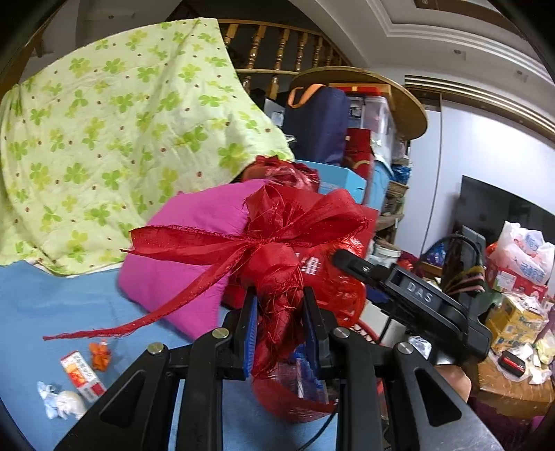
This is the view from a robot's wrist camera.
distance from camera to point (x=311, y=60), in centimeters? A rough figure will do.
About 162 centimeters
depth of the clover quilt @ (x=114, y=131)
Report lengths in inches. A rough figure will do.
About 26 inches
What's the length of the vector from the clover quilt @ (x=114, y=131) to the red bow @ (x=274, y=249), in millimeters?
About 1034 millimeters
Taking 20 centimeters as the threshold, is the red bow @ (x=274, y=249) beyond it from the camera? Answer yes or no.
No
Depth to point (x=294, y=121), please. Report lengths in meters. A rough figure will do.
About 0.77 meters
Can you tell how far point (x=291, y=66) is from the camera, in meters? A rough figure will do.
About 1.48 meters
